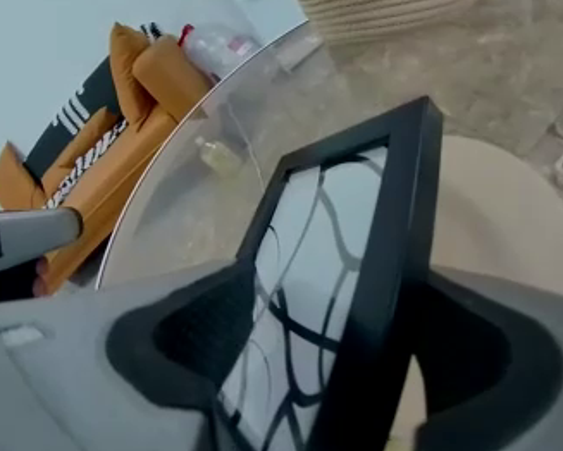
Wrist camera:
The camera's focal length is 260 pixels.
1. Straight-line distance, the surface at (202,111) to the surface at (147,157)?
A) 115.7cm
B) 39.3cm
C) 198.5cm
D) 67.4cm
D)
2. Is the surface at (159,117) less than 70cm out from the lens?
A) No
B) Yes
A)
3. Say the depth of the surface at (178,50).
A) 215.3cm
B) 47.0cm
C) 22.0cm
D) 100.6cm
D)
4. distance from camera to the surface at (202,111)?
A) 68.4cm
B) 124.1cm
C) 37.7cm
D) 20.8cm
C)
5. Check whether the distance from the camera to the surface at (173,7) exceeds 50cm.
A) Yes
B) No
A)
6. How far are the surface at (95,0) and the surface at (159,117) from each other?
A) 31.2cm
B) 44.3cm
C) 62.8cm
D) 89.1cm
D)
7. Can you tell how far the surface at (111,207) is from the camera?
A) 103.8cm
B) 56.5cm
A)
